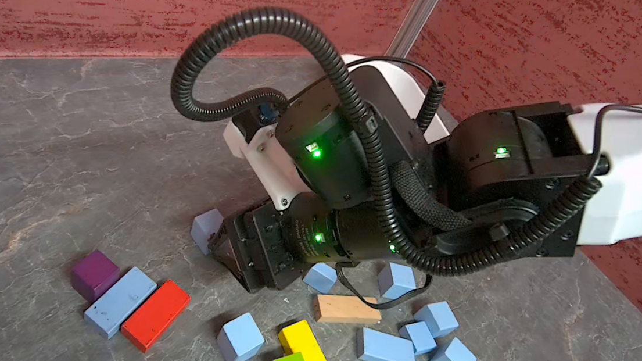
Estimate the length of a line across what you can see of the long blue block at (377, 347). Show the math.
True size ≈ 6.5 cm
Edge pixels: (357, 342), (414, 358)
Size in pixels = sqrt((414 - 357)^2 + (358 - 342)^2) = 59 px
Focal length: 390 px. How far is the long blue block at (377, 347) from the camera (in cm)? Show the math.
Depth = focal length * true size / size in pixels = 390 * 6.5 / 59 = 43.0 cm
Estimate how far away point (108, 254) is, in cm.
39.4
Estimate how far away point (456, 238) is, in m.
0.223
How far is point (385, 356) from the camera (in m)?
0.409
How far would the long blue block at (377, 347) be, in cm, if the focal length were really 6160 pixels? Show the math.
Depth = focal length * true size / size in pixels = 6160 * 6.5 / 59 = 678.6 cm
